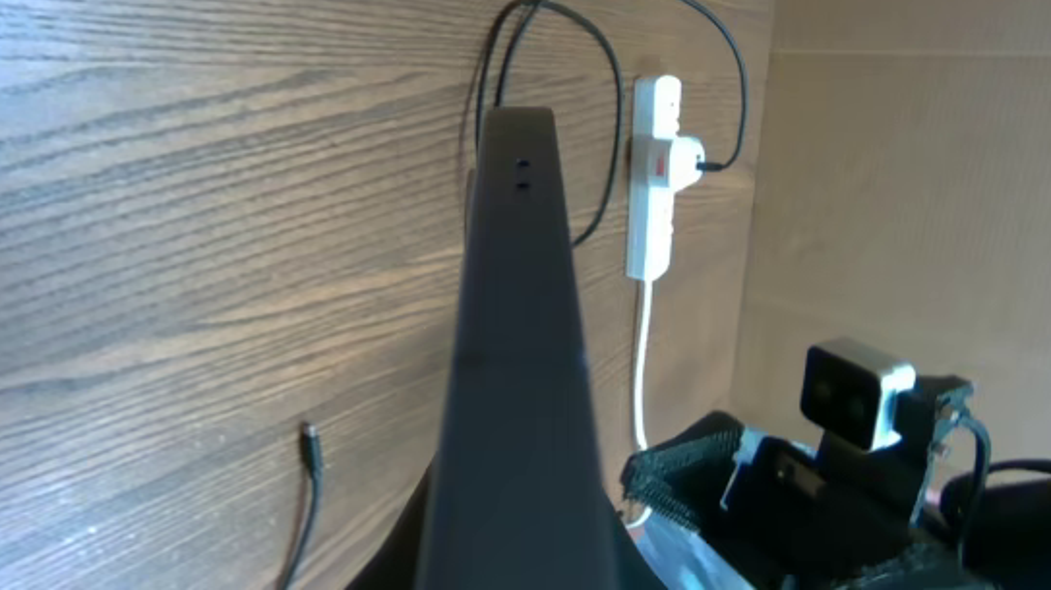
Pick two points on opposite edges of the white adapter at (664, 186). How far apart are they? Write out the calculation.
Physical span ≈ 20.5 cm
Endpoints: (660, 274), (671, 76)
Span in the image = √((671 − 660)² + (274 − 76)²) = 198 px
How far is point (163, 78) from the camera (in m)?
0.274
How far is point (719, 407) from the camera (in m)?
1.008
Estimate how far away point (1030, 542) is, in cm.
28.7
